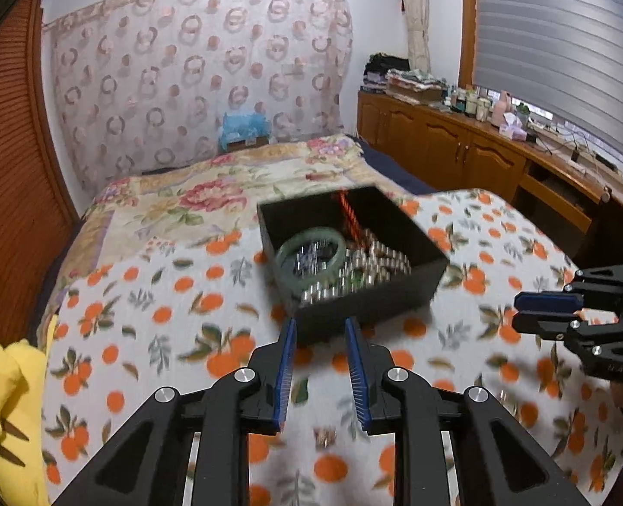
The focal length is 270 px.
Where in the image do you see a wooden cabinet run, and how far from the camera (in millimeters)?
(452, 146), 1305 millimeters

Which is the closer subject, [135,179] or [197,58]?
[135,179]

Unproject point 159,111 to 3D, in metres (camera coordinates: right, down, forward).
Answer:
(-1.091, -1.007, 1.469)

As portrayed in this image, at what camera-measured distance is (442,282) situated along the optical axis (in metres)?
0.244

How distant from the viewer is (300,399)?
6.49 inches

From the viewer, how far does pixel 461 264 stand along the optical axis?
26.1cm

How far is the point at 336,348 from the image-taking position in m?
0.196

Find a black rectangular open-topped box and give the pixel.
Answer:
(378,280)

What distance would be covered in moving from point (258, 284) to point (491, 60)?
2073mm

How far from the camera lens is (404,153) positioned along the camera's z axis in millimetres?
1720

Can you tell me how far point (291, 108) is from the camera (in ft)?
6.059

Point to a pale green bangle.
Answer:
(311,252)

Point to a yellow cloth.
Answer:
[11, 396]

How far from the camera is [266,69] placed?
160.5cm

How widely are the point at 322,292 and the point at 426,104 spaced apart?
5.802ft

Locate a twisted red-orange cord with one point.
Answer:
(350,215)

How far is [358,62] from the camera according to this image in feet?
5.822

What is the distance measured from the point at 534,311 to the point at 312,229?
0.221 meters

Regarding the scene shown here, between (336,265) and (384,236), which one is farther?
(384,236)

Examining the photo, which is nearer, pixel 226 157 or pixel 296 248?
pixel 296 248

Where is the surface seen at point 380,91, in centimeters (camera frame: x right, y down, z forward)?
(53.4, -127.9, 177.1)

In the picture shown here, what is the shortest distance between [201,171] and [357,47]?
5.456 feet
